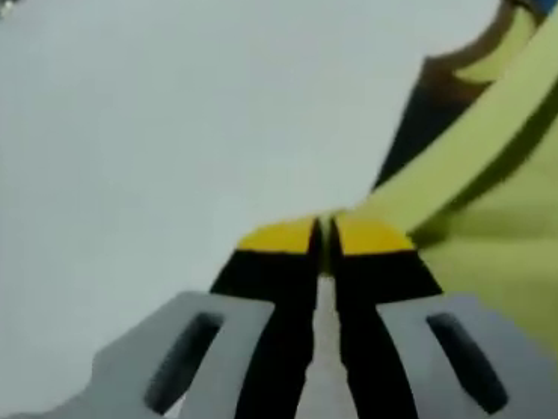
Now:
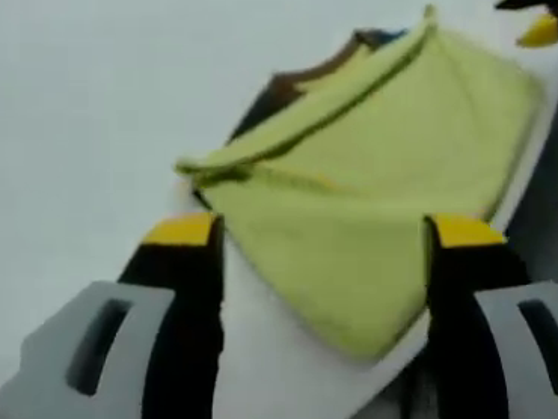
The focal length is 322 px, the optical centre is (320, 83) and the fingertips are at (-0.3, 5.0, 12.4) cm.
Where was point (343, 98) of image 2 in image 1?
[543, 87]
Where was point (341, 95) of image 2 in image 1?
[539, 83]
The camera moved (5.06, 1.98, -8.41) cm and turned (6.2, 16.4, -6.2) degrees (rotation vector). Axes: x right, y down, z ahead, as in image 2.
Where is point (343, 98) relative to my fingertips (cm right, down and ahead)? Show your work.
Same point in image 1: (543, 87)
Lens distortion: too large to triangulate
Depth by eye ≈ 28.4 cm
Right of the camera = (x − centre x) × depth ÷ focal length = (343 − 320) × 28.4 ÷ 322 = 2.0 cm
Down from the camera = (y − centre y) × depth ÷ focal length = (98 − 83) × 28.4 ÷ 322 = 1.3 cm
Offset = (right, down, depth) − fingertips = (2.0, 1.3, 28.4) − (-0.3, 5.0, 12.4) = (2.3, -3.7, 16.0) cm
Between the fingers? no
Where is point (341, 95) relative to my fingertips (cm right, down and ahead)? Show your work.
Same point in image 1: (539, 83)
Lens distortion: too large to triangulate
Depth by eye ≈ 28.8 cm
Right of the camera = (x − centre x) × depth ÷ focal length = (341 − 320) × 28.8 ÷ 322 = 1.9 cm
Down from the camera = (y − centre y) × depth ÷ focal length = (95 − 83) × 28.8 ÷ 322 = 1.1 cm
Offset = (right, down, depth) − fingertips = (1.9, 1.1, 28.8) − (-0.3, 5.0, 12.4) = (2.2, -3.9, 16.4) cm
Between the fingers? no
